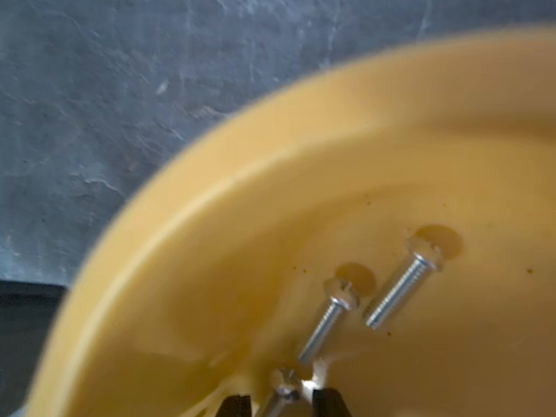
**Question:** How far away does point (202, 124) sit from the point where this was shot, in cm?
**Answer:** 10.9 centimetres

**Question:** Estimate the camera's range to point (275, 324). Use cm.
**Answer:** 9.5 centimetres

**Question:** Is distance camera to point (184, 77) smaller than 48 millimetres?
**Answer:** no

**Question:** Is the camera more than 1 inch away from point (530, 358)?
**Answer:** yes

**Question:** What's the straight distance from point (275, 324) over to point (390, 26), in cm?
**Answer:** 7.5 centimetres

